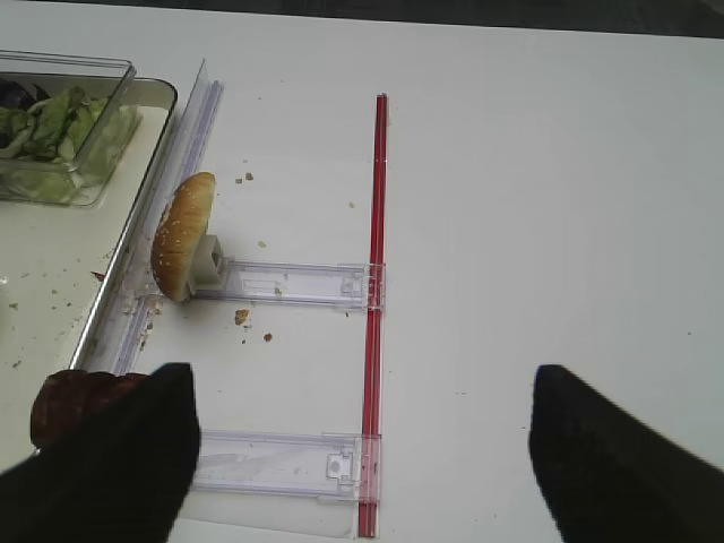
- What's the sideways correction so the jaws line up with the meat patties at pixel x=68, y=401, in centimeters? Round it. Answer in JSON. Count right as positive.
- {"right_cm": -15}
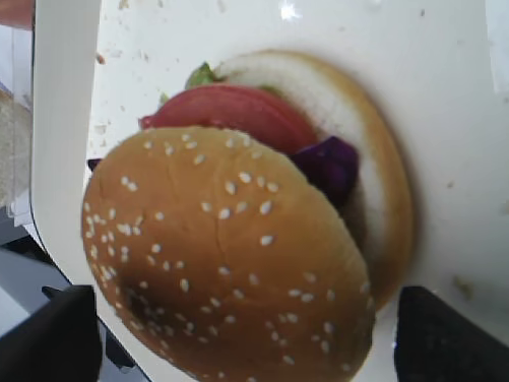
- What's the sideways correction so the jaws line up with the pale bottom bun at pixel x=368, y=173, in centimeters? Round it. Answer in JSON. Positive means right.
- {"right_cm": 3}
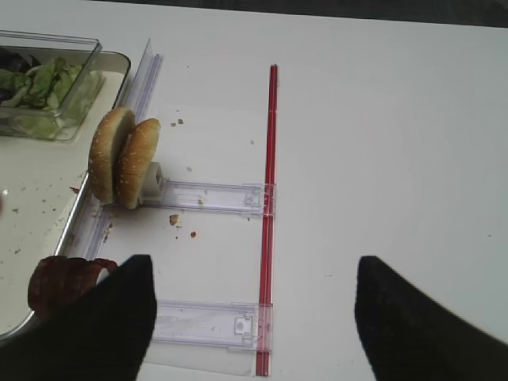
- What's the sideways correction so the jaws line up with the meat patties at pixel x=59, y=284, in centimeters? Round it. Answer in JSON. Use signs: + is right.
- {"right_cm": -14}
